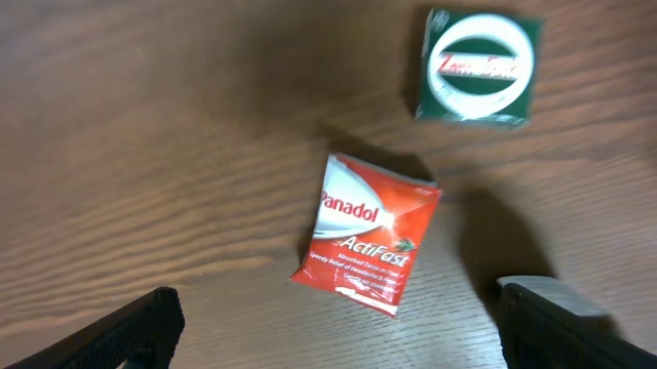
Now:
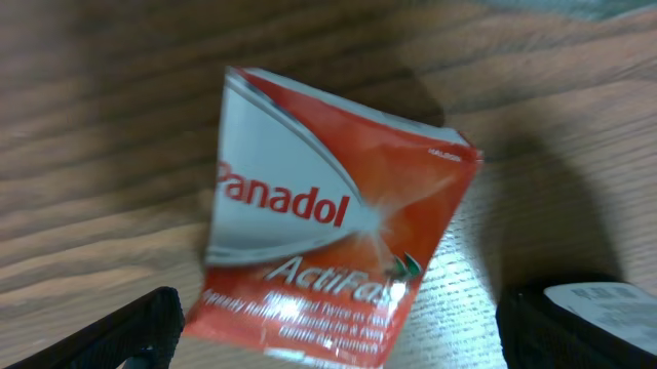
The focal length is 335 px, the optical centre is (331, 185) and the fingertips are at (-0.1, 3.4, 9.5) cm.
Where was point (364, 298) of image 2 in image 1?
[385, 260]
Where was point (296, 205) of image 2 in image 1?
[354, 211]
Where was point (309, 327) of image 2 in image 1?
[358, 275]
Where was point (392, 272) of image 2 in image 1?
[399, 246]
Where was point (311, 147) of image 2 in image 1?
[363, 185]
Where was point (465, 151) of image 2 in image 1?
[432, 190]
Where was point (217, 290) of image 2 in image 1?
[315, 252]
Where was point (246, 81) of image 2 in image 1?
[336, 158]
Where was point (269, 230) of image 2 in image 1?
[342, 222]
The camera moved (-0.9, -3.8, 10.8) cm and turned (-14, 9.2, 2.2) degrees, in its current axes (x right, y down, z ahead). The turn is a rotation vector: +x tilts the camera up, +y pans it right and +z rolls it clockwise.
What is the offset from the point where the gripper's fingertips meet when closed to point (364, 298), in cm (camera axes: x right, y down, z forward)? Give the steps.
Same point in image 1: (385, 260)
Lens distortion: small
Corrected for the turn = (385, 260) rotated by (14, -9.2, -2.2) degrees = (331, 175)
Parallax in y = 175 - 298 = -123 px
Pixels from centre = 175 - 185 = -10 px
Depth = (focal length * move down - pixels from centre * move ahead) / parallax = (335 * (-3.8) - (-10) * 10.8) / (-123) = (-1273 - (-108)) / (-123) = -1165 / (-123) = 9.5 cm
Right of the camera = (x - centre x) * depth / focal length = (364 - 331) * 9.5 / 335 = 0.9 cm
Down from the camera = (y - centre y) * depth / focal length = (298 - 185) * 9.5 / 335 = 3.2 cm
Offset = (right, down, depth) - fingertips = (0.9, 3.2, 9.5) - (-0.1, 3.4, 9.5) = (1.0, -0.2, 0.0) cm
Between the fingers? yes
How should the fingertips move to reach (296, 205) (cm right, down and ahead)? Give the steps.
Same point in image 1: (354, 211)
Lens distortion: small
Corrected for the turn = (354, 211) rotated by (14, -9.2, -2.2) degrees = (299, 129)
Parallax in y = 129 - 205 = -76 px
Pixels from centre = 129 - 185 = -56 px
Depth = (focal length * move down - pixels from centre * move ahead) / parallax = (335 * (-3.8) - (-56) * 10.8) / (-76) = (-1273 - (-604.8)) / (-76) = -668.2 / (-76) = 8.8 cm
Right of the camera = (x - centre x) * depth / focal length = (296 - 331) * 8.8 / 335 = -0.9 cm
Down from the camera = (y - centre y) * depth / focal length = (205 - 185) * 8.8 / 335 = 0.5 cm
Offset = (right, down, depth) - fingertips = (-0.9, 0.5, 8.8) - (-0.1, 3.4, 9.5) = (-0.8, -2.9, -0.7) cm
Between the fingers? no
